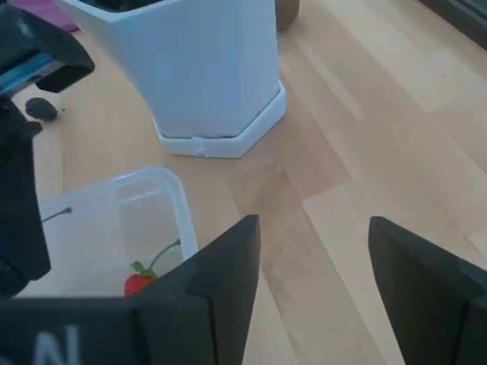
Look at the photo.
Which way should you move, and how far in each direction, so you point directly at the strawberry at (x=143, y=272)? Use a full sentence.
The sideways and vertical offset from the gripper's axis to the strawberry at (x=143, y=272) is 11.4 cm to the left and 8.9 cm down.
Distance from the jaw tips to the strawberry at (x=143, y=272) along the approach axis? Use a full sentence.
To be level with the strawberry at (x=143, y=272), the gripper must still advance 10.6 cm.
